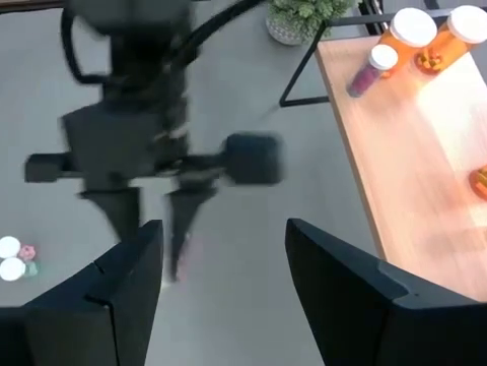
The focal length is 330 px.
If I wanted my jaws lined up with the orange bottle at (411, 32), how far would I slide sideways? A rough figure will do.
right: 206 millimetres

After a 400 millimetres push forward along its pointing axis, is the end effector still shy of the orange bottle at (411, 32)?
no

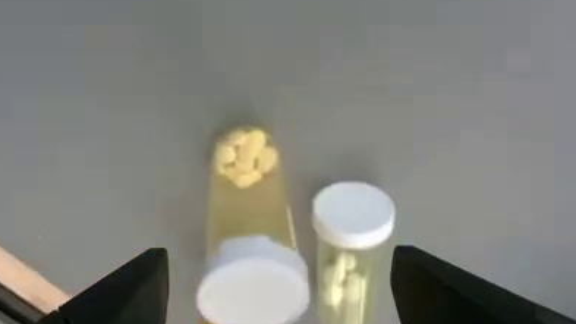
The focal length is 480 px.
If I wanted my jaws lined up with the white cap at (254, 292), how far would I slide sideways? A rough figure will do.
left: 8 millimetres

